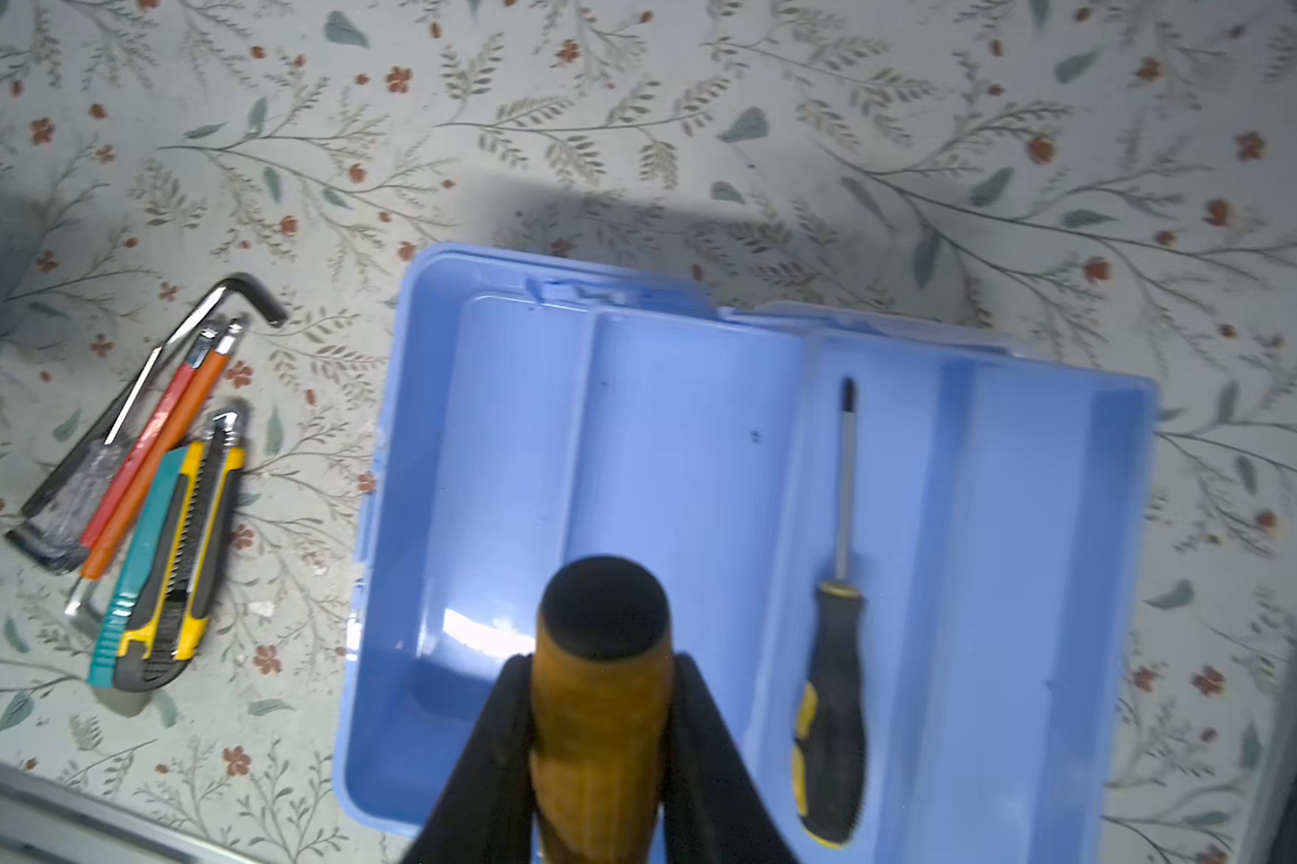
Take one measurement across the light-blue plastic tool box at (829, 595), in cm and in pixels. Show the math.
True size ≈ 31.4 cm
Edge pixels: (360, 529), (1124, 637)
Size in the image = sqrt((1124 - 360)^2 + (637 - 529)^2) = 772 px
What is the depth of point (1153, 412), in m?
0.188
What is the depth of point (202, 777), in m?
0.332
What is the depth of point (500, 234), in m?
0.324
